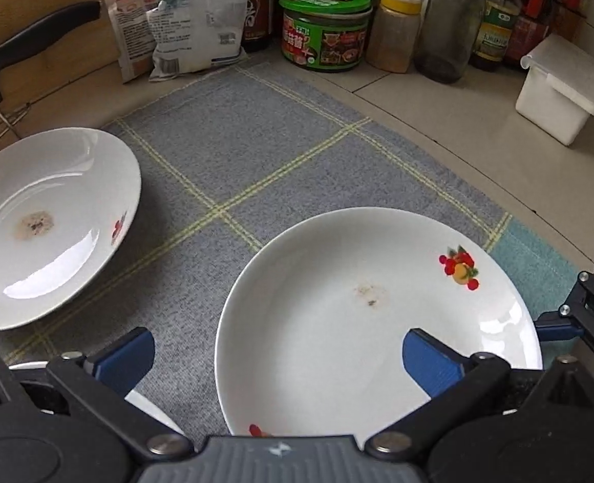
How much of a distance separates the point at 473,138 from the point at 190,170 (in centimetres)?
27.6

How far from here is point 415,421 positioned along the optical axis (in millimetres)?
65

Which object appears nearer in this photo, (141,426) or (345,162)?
(141,426)

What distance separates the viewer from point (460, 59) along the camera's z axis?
389mm

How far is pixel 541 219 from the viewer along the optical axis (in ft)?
0.964

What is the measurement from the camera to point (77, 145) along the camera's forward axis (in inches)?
10.46

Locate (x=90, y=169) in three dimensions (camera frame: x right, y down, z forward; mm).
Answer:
(-161, -56, 264)

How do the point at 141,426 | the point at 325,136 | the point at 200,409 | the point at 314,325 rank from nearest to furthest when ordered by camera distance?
the point at 141,426
the point at 200,409
the point at 314,325
the point at 325,136

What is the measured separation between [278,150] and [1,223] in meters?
0.238

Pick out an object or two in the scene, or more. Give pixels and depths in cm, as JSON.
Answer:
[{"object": "tiled kitchen counter", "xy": [437, 117], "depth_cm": 36.6}]

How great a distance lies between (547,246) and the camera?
27.0 cm

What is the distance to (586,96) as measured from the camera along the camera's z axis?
310 mm

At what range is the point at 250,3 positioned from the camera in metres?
0.363

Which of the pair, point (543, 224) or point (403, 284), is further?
point (543, 224)

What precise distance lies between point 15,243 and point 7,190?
0.057 m

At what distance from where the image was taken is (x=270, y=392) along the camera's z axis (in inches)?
7.24

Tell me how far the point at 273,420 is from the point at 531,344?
0.499 ft

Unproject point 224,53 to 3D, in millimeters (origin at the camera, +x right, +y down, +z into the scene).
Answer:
(-75, -200, 367)
